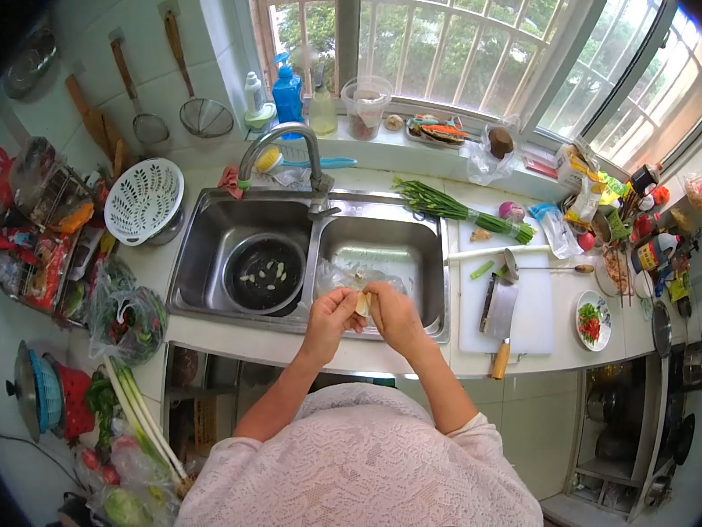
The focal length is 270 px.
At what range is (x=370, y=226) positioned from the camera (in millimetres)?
839

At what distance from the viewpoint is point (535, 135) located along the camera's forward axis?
2.243ft

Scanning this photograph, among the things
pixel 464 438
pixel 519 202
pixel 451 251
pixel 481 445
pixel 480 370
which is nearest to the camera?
pixel 481 445

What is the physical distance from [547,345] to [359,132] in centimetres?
81.8

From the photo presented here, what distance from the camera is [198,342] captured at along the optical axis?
0.601 m

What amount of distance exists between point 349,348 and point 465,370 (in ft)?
0.964

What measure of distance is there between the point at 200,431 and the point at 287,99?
52.99 inches

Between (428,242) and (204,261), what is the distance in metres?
0.731

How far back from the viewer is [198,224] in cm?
77.5

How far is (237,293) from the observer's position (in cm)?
84.2

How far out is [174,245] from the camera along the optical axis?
0.699 metres

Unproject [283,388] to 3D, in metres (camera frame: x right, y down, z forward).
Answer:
(-0.095, 0.171, 0.338)

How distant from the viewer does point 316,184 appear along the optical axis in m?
0.642

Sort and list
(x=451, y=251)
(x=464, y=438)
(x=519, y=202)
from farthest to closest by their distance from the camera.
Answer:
1. (x=519, y=202)
2. (x=451, y=251)
3. (x=464, y=438)

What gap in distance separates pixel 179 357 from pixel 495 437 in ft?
3.116

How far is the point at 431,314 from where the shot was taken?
2.450ft

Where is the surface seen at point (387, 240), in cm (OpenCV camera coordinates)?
(11.3, -7.4, 84.6)

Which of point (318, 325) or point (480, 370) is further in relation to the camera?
point (480, 370)

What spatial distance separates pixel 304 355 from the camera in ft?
1.136

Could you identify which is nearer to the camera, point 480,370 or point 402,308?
point 402,308

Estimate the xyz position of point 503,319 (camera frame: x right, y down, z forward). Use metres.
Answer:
(0.392, 0.142, 0.605)

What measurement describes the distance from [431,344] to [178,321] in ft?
2.077

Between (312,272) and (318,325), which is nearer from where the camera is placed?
(318,325)
